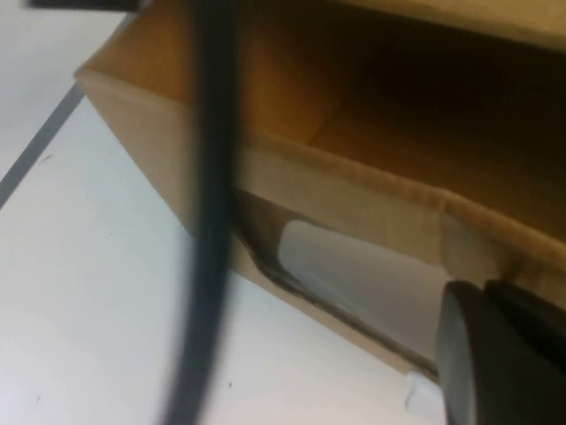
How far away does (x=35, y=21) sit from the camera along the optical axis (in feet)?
2.76

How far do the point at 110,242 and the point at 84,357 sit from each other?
11.8 centimetres

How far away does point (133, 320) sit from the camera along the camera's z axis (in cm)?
47.3

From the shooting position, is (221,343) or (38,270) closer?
(221,343)

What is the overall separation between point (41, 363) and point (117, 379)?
0.269 feet

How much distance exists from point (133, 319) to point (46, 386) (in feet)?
0.30

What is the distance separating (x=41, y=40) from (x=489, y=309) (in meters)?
0.85

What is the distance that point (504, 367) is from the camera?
0.256 ft

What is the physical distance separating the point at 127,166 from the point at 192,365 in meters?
0.25

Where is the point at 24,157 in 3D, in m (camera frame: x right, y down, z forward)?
(-0.304, -0.074, 0.651)

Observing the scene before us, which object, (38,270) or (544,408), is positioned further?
(38,270)

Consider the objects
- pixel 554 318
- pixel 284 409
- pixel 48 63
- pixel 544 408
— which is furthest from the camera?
pixel 48 63

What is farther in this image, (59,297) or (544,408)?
(59,297)

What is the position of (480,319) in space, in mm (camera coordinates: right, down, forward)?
(36, 18, 94)

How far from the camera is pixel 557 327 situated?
91 mm

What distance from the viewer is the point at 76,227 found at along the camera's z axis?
55.9cm

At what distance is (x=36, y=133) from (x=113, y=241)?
23.5 cm

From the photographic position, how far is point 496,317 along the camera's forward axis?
0.09 meters

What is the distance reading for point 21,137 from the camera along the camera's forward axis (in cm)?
67.6

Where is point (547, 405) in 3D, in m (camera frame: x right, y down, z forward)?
(0.034, 0.024, 0.068)

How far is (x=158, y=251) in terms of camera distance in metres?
0.51

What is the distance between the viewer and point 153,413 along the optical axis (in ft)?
1.38

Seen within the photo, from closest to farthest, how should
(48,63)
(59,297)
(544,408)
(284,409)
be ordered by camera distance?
(544,408) → (284,409) → (59,297) → (48,63)
